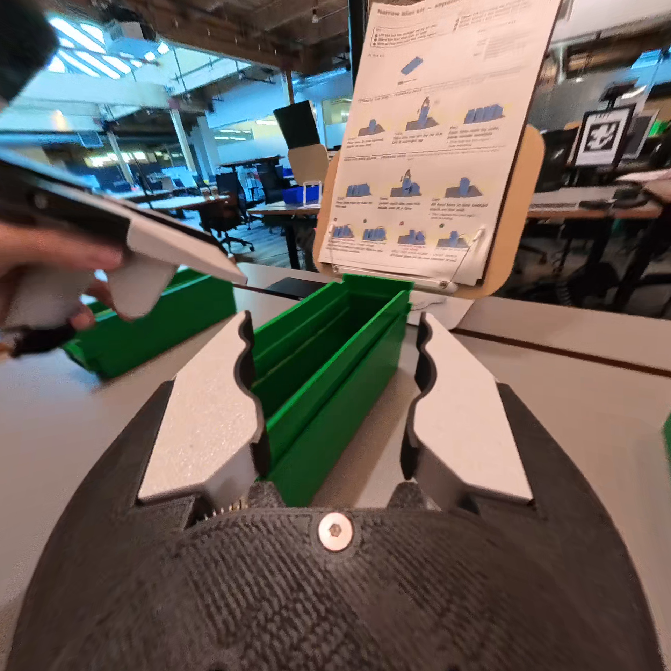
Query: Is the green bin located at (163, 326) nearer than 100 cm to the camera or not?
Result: Yep
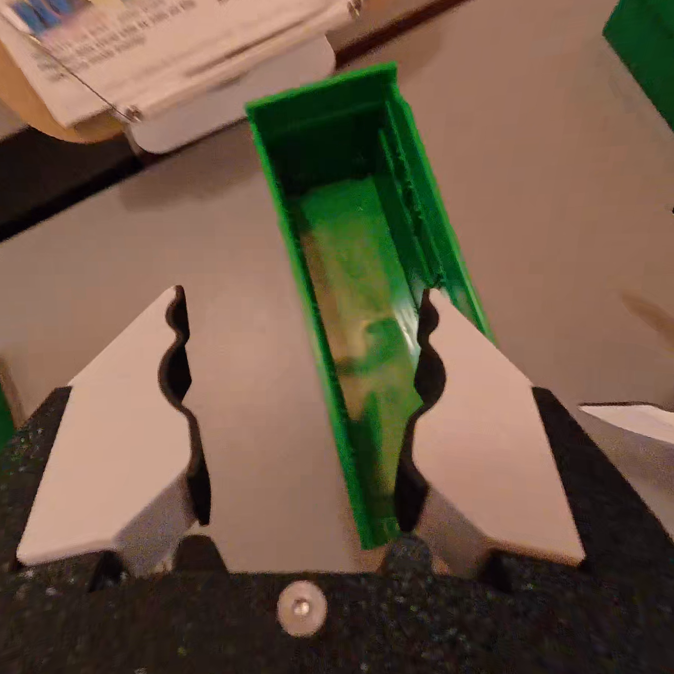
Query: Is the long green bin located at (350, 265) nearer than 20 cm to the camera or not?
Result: Nope
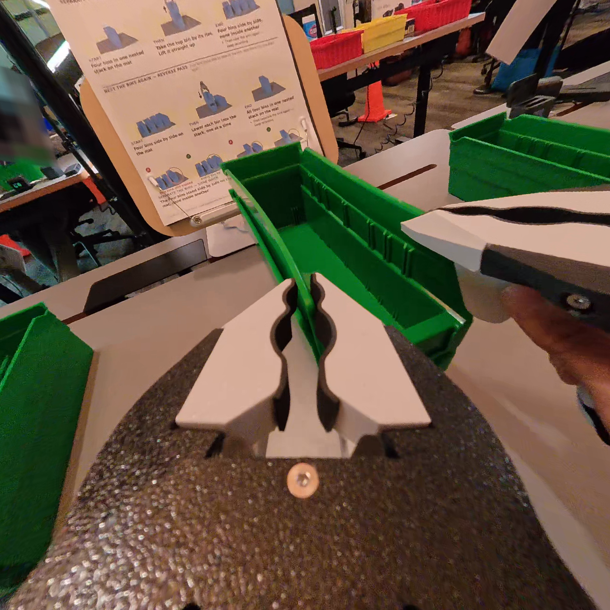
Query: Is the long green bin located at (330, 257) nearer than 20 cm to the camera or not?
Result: Nope
